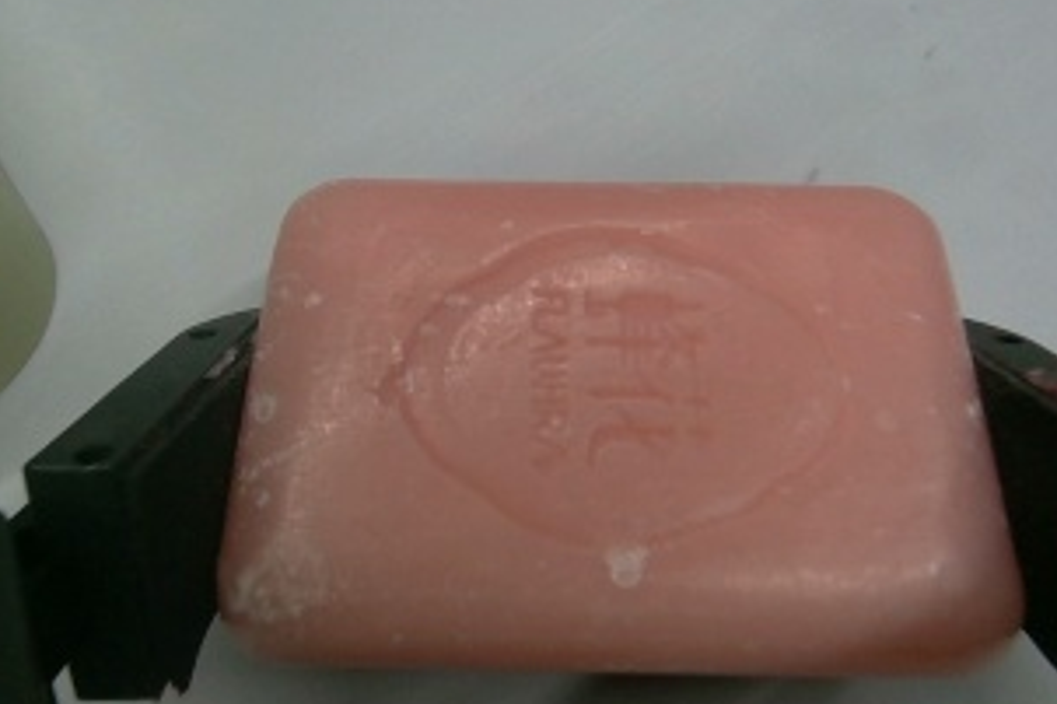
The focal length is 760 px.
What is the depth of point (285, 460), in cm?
6.5
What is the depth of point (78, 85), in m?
0.127
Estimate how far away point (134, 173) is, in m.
0.120
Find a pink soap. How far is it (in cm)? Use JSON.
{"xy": [614, 457], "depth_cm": 6.4}
